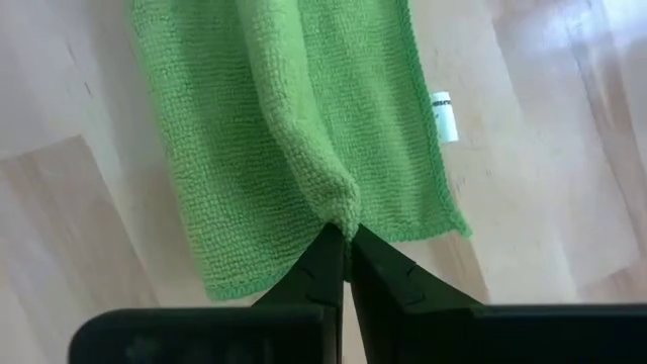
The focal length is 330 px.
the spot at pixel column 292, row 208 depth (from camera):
12.5 cm
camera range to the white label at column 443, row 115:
14.4 cm
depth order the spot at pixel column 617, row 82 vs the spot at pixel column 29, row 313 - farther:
The spot at pixel column 617, row 82
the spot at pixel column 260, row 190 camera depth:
12.4 cm
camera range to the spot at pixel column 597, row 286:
16.3 cm
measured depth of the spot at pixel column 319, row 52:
13.1 cm
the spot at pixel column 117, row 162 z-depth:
12.3 cm
